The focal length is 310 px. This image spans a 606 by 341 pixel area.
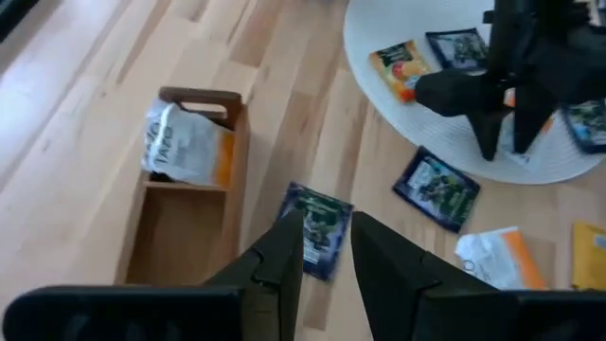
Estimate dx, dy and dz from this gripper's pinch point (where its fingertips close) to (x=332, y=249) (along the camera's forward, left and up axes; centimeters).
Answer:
(17.2, -1.5, -5.1)

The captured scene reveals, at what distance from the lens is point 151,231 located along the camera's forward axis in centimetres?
26.4

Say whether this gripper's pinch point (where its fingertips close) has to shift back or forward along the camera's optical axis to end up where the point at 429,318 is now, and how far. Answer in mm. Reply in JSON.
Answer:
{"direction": "back", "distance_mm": 53}

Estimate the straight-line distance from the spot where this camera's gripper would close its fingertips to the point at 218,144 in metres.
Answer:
0.175

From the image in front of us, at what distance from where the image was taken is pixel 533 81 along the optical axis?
0.287 meters

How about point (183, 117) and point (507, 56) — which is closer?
point (183, 117)

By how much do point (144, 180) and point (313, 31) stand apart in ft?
0.916

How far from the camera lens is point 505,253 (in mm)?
296

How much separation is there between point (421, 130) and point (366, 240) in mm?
293

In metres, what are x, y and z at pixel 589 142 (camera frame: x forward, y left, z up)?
(0.355, -0.333, 0.036)

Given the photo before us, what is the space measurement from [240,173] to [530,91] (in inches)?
11.30

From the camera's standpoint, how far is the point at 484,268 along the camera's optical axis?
0.287m

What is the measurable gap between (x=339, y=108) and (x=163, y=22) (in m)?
0.243

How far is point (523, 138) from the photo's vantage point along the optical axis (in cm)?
32.4

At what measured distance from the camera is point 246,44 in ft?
1.229

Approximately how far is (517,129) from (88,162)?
0.438 m

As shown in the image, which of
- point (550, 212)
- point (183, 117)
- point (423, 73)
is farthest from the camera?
point (423, 73)

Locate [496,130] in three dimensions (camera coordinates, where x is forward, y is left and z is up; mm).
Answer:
(306, -193, 43)

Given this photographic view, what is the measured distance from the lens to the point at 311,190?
30.4 centimetres

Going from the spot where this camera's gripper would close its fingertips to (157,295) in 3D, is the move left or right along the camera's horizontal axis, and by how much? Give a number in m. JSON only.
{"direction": "left", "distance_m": 0.027}

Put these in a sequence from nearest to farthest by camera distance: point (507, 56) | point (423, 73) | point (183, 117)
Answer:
1. point (183, 117)
2. point (507, 56)
3. point (423, 73)

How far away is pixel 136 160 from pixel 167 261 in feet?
0.354

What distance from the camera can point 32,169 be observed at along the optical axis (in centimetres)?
28.5

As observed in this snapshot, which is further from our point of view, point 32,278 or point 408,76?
point 408,76

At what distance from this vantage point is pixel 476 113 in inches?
11.98

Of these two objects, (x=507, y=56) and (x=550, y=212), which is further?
(x=550, y=212)

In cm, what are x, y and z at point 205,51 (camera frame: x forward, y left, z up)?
(36.3, 11.8, 14.5)
